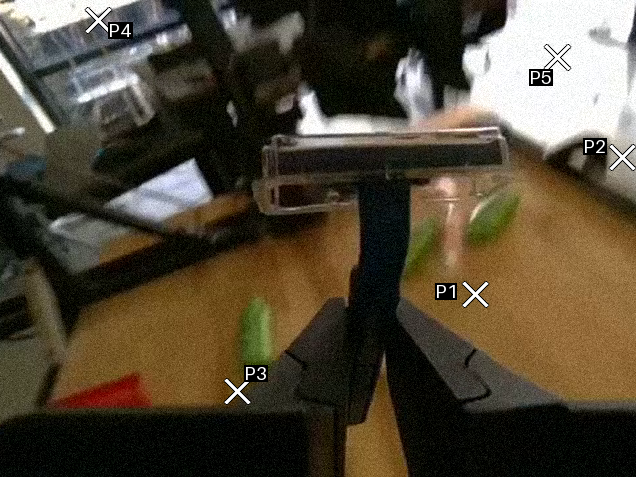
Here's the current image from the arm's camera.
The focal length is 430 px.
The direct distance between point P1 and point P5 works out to 10.6 ft.
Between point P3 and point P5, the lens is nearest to point P3.
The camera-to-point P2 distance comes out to 6.3 ft.
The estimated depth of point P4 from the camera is 10.3 ft.
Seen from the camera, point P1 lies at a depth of 1.5 ft.
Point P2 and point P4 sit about 11.4 ft from each other.
